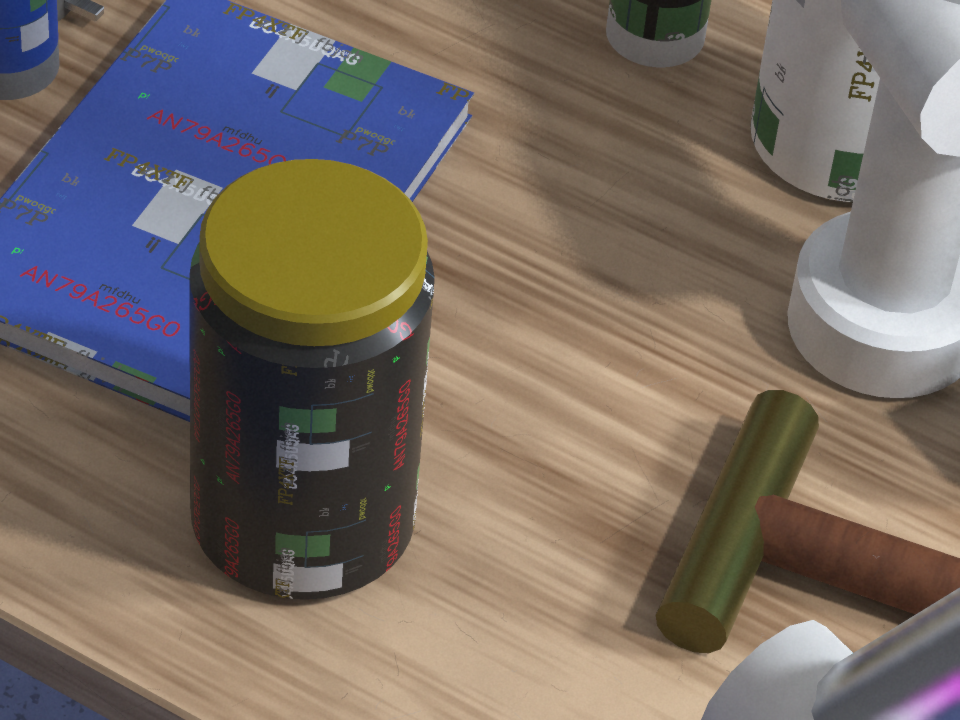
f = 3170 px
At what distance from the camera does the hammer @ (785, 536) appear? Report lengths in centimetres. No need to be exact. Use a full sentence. The camera sees the hammer @ (785, 536) at a depth of 115 cm.
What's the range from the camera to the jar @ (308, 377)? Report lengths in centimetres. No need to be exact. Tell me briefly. The jar @ (308, 377) appears at a camera distance of 105 cm.
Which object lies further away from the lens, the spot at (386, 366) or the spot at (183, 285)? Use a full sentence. Depth comparison of the spot at (386, 366) and the spot at (183, 285): the farther is the spot at (183, 285).
